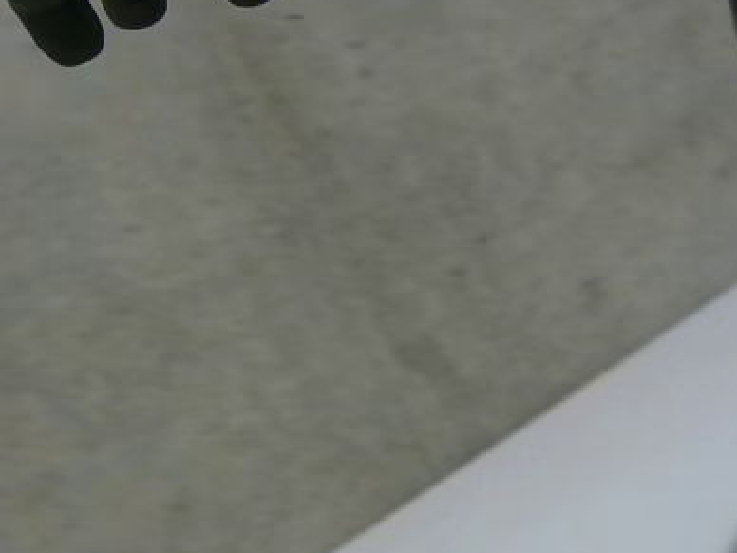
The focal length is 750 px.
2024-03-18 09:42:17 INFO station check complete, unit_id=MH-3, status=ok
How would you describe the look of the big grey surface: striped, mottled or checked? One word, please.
Mottled
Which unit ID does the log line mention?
The unit ID is MH-3
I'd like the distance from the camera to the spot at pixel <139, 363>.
0.605 m
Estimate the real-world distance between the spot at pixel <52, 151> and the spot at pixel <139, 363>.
0.187 m
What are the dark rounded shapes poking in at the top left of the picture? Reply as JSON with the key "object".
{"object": "gripper fingers"}
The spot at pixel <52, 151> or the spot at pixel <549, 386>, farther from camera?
The spot at pixel <549, 386>
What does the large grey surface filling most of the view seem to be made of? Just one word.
Concrete
